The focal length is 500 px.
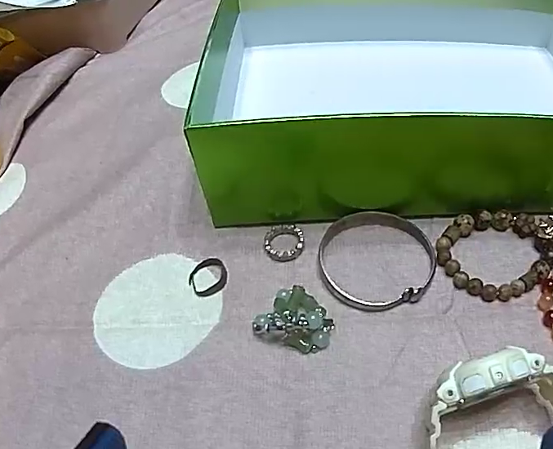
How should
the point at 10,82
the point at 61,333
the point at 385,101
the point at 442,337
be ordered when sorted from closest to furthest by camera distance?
the point at 442,337 < the point at 61,333 < the point at 385,101 < the point at 10,82

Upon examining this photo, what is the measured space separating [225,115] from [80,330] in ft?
0.524

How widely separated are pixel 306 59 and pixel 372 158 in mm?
184

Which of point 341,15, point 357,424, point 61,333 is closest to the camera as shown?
point 357,424

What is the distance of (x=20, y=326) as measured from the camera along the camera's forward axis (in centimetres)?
25.7

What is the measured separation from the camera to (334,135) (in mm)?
232

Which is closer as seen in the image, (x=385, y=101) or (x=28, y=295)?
(x=28, y=295)

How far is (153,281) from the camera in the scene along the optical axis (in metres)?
0.267

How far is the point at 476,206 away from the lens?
10.43 inches

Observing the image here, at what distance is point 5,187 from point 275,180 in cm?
22.0

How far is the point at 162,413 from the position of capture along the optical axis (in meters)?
0.217

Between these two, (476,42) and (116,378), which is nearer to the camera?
(116,378)

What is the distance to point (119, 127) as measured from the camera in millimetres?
363

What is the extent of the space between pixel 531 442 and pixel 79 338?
22.9 centimetres

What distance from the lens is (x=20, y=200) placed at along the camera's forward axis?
0.326 meters

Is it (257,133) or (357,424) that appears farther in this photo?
(257,133)

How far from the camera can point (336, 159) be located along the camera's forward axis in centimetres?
24.3

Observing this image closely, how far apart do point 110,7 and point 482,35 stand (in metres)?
0.334

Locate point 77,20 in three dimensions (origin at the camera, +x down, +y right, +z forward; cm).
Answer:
(-19.6, -19.1, 42.3)

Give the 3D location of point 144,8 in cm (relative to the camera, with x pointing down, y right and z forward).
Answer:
(-23.2, -14.5, 49.1)

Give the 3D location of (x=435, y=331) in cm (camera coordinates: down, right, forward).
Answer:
(5.1, 7.6, 22.8)

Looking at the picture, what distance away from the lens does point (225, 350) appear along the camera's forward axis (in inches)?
9.24

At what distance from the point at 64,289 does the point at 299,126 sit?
16.1cm
